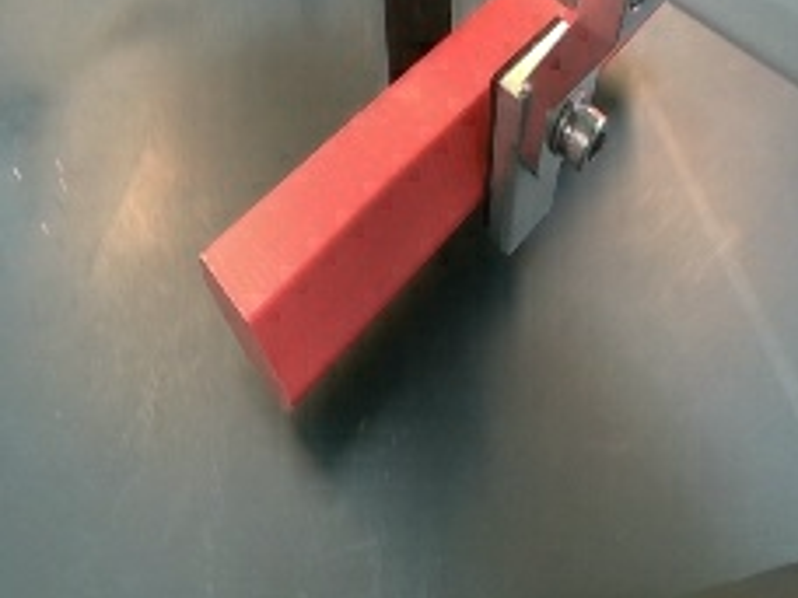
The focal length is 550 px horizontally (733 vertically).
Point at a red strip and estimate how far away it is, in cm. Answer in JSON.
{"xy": [309, 267], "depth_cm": 11.5}
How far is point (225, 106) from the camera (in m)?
0.187
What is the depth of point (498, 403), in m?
0.135
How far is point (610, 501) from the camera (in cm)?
12.3
